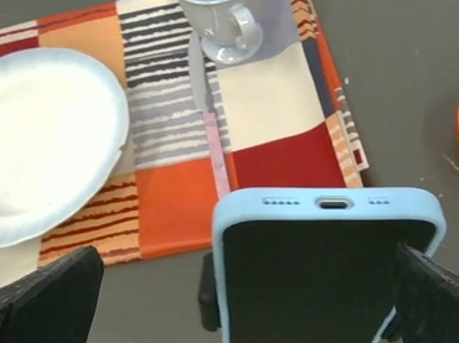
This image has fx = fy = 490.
gap fingertips the phone stand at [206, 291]: 5.8 cm.
sideways move to the blue case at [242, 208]: Left by 0.1 cm.
the blue case observed depth: 14.9 cm.
